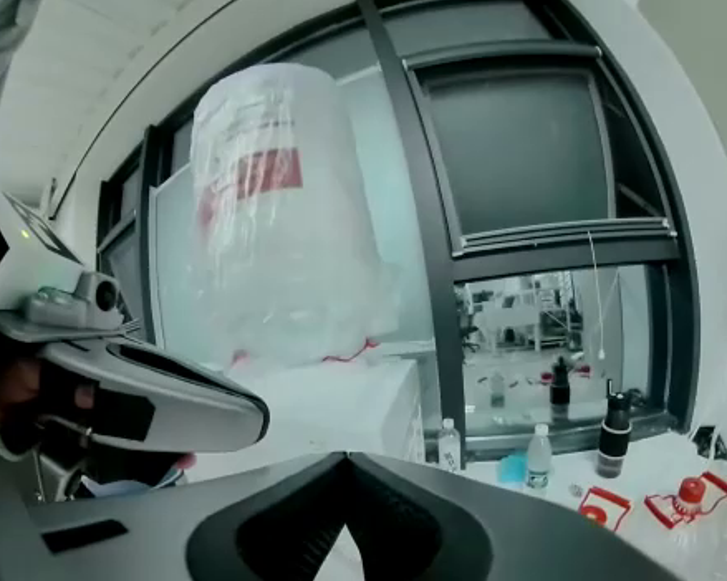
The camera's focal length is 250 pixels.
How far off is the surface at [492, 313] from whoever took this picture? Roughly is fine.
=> It's roughly 91 cm from the lens.
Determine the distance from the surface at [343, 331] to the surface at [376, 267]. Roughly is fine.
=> 9 cm
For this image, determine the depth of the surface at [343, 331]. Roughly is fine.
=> I'd say 31 cm.
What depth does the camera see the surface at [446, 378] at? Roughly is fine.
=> Looks like 72 cm.
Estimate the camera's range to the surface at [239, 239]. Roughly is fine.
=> I'd estimate 27 cm.
